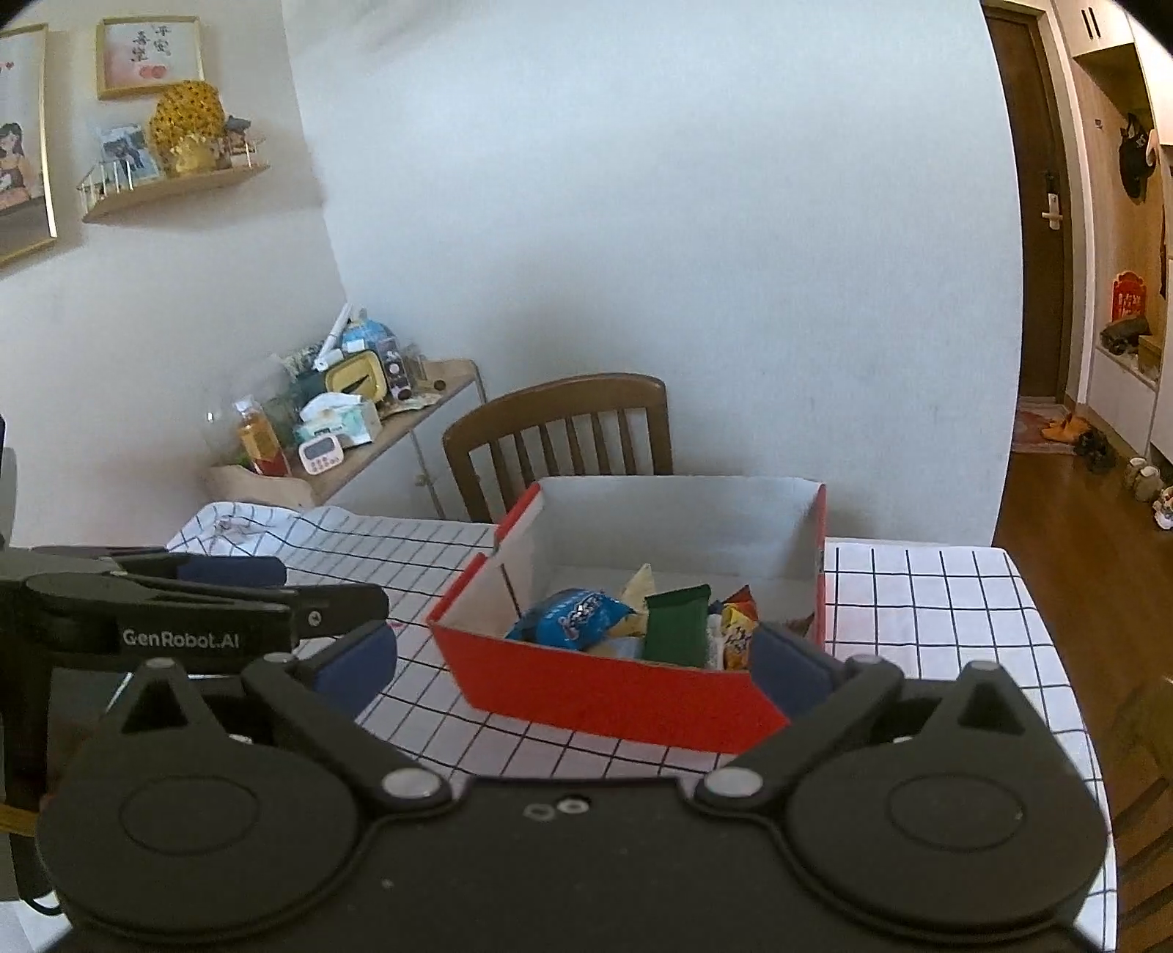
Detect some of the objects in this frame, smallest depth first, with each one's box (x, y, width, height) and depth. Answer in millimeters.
1. green snack bag: [642, 585, 69, 84], 373 mm
2. yellow snack bag: [721, 605, 36, 65], 374 mm
3. blue snack bag: [507, 589, 126, 61], 381 mm
4. yellow snack bag: [607, 564, 48, 74], 453 mm
5. red cardboard box: [428, 476, 398, 277], 500 mm
6. white digital timer: [298, 434, 46, 42], 925 mm
7. tissue pack: [295, 393, 86, 56], 991 mm
8. brown wooden chair: [443, 373, 230, 149], 1075 mm

